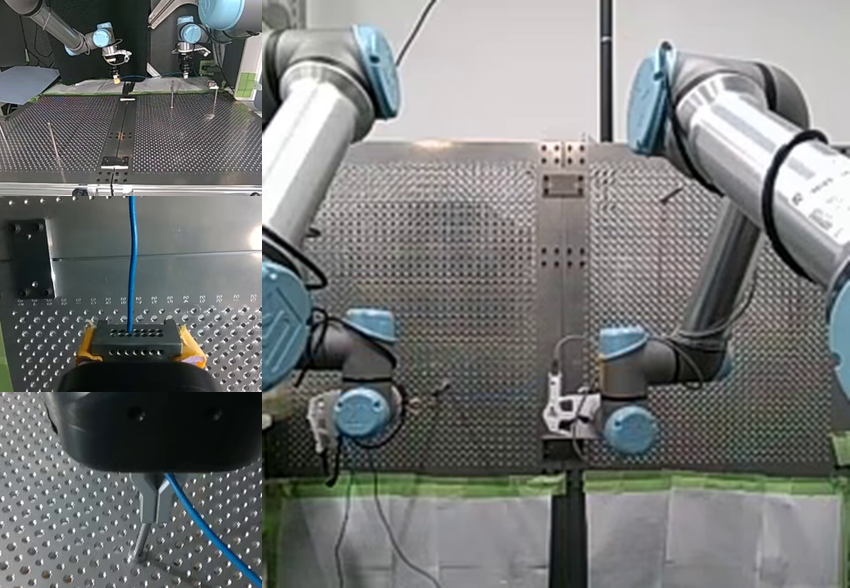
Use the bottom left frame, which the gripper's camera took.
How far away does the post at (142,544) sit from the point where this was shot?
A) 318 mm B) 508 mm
A) 318 mm

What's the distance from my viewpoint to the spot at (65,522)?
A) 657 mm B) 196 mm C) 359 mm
C) 359 mm

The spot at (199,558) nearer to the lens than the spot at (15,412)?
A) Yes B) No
A) Yes

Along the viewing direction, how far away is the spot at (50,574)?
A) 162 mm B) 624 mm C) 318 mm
C) 318 mm

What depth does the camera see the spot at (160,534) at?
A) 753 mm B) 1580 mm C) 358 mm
C) 358 mm

